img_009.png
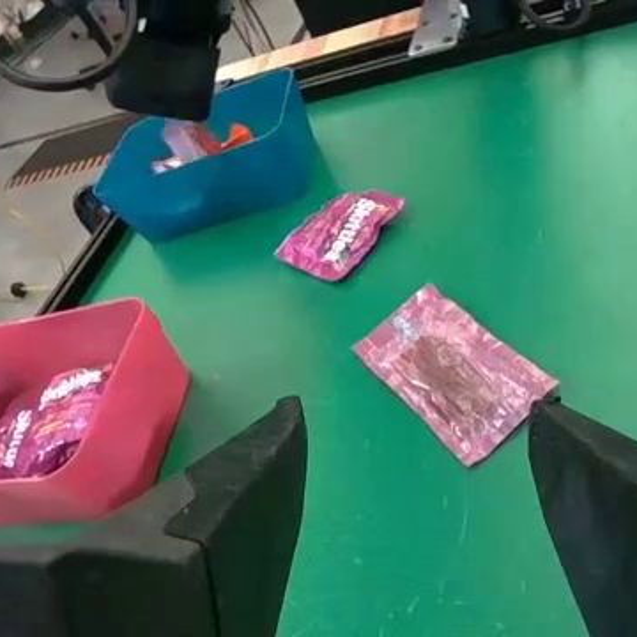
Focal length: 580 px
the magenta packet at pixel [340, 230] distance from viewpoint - 17 inches
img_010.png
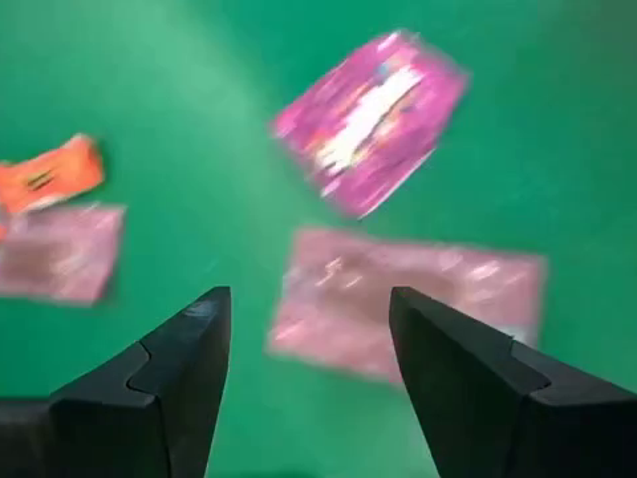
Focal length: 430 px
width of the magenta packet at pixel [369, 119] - 3 inches
